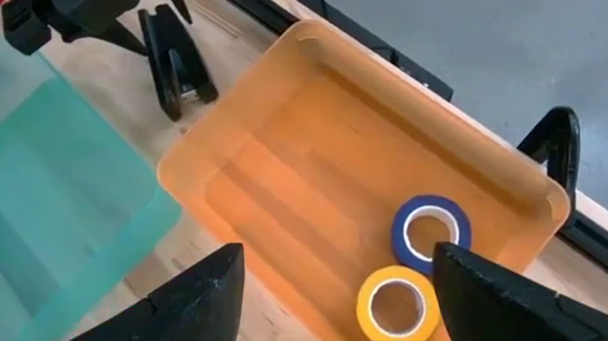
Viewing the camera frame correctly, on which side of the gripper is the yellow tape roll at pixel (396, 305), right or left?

Right.

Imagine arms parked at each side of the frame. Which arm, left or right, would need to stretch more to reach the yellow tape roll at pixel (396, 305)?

Left.

